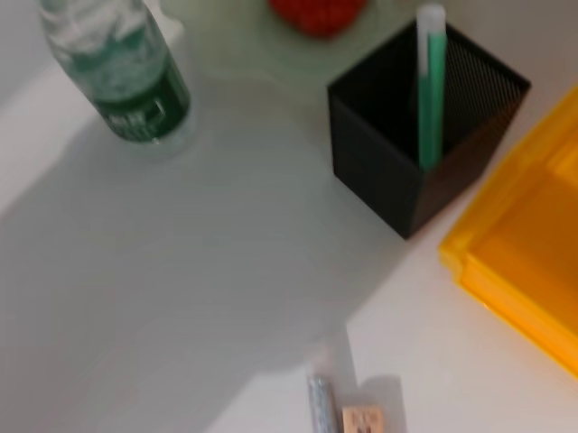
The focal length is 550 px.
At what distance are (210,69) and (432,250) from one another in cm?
21.8

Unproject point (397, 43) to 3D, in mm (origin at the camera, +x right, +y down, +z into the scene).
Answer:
(55, -94, 296)

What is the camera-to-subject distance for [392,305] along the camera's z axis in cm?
34.1

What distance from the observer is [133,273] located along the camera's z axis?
0.364 meters

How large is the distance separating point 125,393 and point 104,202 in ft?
0.436

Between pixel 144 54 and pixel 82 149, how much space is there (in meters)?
0.128

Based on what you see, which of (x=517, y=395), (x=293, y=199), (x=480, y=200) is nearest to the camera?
(x=480, y=200)

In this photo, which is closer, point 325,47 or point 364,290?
point 364,290

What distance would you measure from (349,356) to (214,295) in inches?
3.70

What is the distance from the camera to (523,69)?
1.301 ft

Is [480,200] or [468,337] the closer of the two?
[480,200]

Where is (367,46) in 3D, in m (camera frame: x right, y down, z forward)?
(0.054, -0.130, 0.416)

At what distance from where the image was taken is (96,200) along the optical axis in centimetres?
38.9

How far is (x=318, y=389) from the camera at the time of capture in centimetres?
31.9

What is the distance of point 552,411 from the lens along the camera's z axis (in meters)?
0.310

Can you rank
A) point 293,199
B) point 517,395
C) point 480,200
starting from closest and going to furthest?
point 480,200 < point 517,395 < point 293,199

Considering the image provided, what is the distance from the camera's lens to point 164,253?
1.208 feet

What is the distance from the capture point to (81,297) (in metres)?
0.361

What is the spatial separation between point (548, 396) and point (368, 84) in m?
0.204

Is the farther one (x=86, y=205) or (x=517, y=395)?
(x=86, y=205)

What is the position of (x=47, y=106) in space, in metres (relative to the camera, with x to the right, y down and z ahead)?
(-0.191, -0.086, 0.426)

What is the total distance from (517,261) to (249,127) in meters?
0.203

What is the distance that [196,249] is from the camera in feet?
1.205
